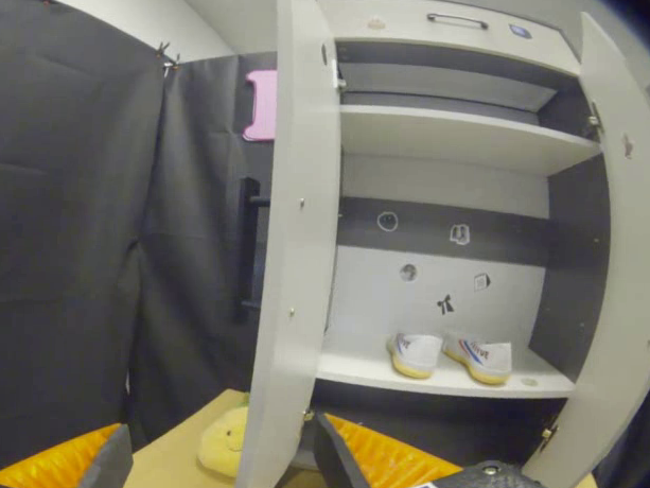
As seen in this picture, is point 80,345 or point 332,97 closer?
point 332,97

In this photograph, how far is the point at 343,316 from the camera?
0.83 m

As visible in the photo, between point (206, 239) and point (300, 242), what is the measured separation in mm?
818

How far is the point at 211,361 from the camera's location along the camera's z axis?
3.412ft

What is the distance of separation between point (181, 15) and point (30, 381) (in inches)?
97.70

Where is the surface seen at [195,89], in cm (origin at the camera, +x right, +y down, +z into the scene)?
(-44.2, -67.9, 109.7)

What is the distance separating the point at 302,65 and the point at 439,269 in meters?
0.63

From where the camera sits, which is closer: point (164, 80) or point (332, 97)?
point (332, 97)

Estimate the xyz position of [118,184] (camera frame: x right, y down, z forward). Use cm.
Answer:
(-64.8, -23.3, 92.3)

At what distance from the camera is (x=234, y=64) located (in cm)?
109.3

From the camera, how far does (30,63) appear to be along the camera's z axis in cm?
54.9

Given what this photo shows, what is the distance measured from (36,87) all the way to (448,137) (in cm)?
104.9

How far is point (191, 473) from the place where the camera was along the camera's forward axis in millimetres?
557

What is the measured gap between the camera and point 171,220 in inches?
40.59

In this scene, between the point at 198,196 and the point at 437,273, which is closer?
the point at 437,273

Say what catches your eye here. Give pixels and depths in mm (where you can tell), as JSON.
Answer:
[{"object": "black bar handle", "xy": [249, 247]}, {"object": "soft yellow toy", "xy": [223, 440], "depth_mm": 588}, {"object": "grey open shoe cabinet", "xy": [442, 141], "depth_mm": 638}]

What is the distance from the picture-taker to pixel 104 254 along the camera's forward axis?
87.3 cm

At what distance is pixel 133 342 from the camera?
983 mm
